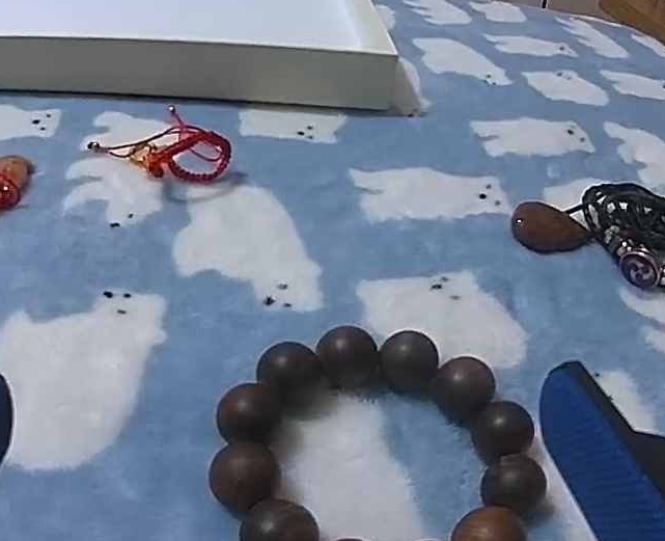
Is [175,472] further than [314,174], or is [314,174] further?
[314,174]

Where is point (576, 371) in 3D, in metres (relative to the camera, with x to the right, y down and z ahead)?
(0.044, 0.019, 0.110)

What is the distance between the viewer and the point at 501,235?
275 mm

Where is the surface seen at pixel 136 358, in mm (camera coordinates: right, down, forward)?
(-62, 29, 196)

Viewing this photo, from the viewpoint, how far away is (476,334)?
225 mm

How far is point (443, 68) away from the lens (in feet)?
1.348

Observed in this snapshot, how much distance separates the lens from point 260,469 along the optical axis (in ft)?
0.515

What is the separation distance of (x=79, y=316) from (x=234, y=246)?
68mm

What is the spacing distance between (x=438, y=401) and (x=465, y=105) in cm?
23.1

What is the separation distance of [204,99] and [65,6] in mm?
188

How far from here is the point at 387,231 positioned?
266 millimetres

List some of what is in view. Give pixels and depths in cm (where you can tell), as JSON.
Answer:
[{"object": "white tray", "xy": [168, 80], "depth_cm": 32.3}, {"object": "wooden bead bracelet", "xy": [376, 480]}]

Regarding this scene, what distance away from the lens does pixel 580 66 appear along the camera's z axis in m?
0.443

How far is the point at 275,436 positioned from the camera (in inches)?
7.15

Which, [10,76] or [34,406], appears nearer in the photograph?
[34,406]

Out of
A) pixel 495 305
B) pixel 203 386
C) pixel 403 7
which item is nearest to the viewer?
pixel 203 386

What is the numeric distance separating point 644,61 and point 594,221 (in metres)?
0.301

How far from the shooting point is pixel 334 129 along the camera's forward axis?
12.99 inches
